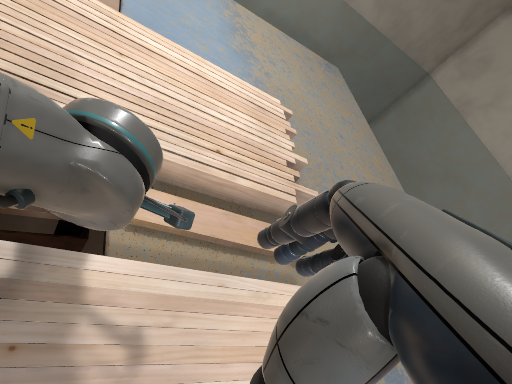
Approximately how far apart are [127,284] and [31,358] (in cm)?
10.1

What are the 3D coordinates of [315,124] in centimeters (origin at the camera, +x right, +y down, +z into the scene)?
(19.4, -22.0, 101.1)

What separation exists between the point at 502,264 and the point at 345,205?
0.052 m

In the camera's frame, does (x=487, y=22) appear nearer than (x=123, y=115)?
No

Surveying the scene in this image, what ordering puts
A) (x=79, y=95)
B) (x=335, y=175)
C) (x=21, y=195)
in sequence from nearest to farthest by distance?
(x=21, y=195) < (x=79, y=95) < (x=335, y=175)

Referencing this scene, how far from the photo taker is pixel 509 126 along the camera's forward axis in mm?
1484

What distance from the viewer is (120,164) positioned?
191mm

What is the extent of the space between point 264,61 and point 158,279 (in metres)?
0.880

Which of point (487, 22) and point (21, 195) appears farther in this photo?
point (487, 22)

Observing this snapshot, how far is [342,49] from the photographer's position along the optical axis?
1.582 metres

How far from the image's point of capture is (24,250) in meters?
0.303

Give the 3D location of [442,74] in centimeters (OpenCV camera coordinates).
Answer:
(107.5, -67.7, 178.6)

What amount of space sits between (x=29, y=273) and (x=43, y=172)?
7.50 inches

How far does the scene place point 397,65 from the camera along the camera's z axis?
5.711 ft

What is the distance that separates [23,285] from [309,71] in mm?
1215

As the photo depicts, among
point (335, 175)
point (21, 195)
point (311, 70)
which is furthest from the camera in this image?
point (311, 70)

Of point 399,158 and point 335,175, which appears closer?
point 335,175

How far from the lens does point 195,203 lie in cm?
50.6

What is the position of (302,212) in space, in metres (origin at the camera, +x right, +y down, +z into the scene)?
(0.023, 0.010, 0.152)

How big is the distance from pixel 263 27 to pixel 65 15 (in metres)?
0.867

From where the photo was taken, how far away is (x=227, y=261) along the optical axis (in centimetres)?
50.4

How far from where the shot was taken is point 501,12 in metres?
1.589

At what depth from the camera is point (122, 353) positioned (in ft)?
0.998
